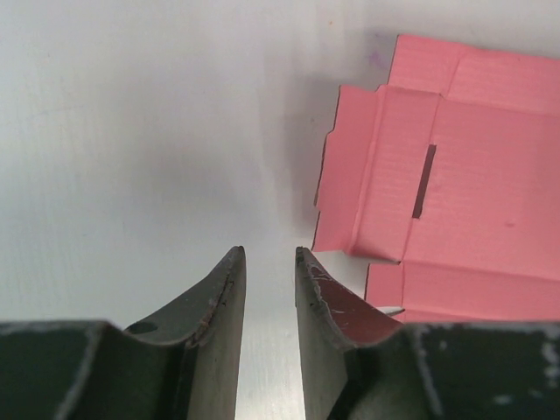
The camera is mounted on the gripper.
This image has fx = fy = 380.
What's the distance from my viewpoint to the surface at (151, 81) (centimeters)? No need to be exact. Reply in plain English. The distance between the lens and the surface at (151, 81) is 18 centimeters.
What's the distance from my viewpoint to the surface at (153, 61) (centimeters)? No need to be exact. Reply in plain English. The distance between the lens and the surface at (153, 61) is 18 centimeters.
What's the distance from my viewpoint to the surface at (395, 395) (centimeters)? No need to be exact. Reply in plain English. The distance between the lens and the surface at (395, 395) is 4 centimeters.
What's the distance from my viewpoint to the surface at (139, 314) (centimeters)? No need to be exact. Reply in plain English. The distance between the lens and the surface at (139, 314) is 18 centimeters.
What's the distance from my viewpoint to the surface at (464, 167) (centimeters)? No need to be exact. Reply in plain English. The distance between the lens and the surface at (464, 167) is 19 centimeters.
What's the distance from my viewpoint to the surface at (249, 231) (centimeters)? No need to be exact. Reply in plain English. The distance between the lens and the surface at (249, 231) is 18 centimeters.
